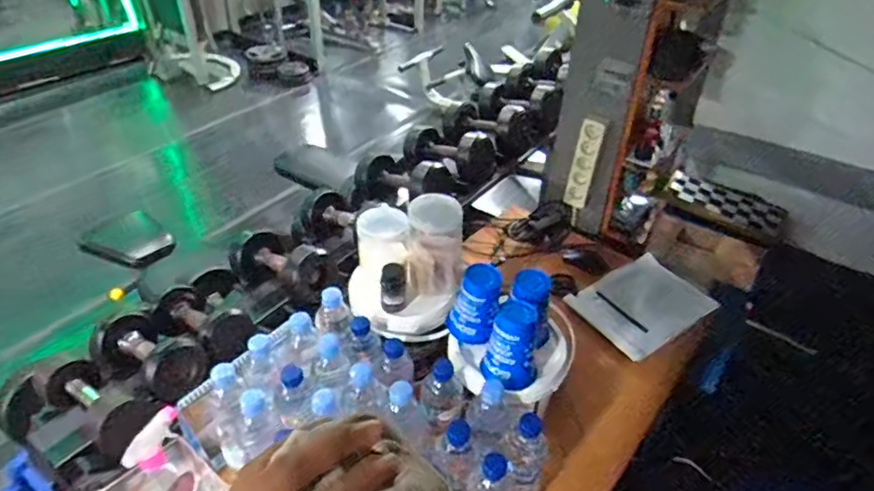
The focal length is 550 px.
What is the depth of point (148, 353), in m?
0.96
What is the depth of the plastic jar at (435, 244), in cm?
98.3
